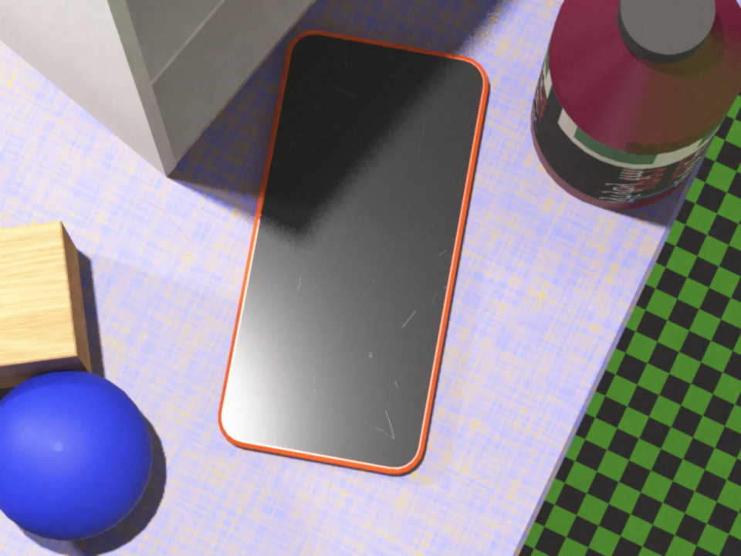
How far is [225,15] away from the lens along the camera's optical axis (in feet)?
3.645

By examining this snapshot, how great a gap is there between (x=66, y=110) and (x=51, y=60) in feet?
0.191

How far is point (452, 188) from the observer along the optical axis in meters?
1.099

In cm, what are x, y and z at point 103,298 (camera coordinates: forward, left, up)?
(110.0, 9.9, -0.8)

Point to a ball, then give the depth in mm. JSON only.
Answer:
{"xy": [71, 455], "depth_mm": 1031}

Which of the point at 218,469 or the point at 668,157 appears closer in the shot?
the point at 668,157

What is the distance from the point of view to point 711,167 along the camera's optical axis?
191.2 centimetres

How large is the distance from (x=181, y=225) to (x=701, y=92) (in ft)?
0.744

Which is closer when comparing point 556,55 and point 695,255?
point 556,55

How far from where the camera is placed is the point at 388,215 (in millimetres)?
1097

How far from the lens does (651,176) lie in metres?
1.043

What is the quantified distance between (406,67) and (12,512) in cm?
22.1

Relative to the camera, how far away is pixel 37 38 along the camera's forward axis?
3.381 ft

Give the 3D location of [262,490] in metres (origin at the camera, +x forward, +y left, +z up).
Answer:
(1.090, 0.040, -0.078)

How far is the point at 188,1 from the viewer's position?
0.973m

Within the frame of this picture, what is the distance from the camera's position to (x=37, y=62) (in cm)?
108.9

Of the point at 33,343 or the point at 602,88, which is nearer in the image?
the point at 602,88

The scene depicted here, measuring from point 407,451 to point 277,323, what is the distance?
2.63 inches
